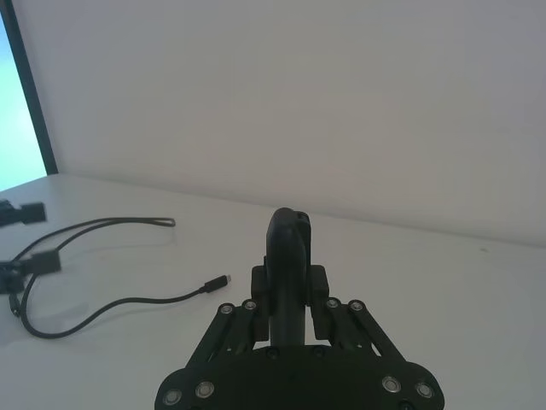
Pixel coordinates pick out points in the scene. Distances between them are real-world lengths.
Find the distance between the spot at column 223, row 390 and the spot at column 264, row 80.
approx. 0.514m

Estimate the camera's range to the spot at column 148, row 266.
approx. 0.409m

Work out how far the spot at column 264, row 80 is from the camera's viewpoint.
approx. 0.543m

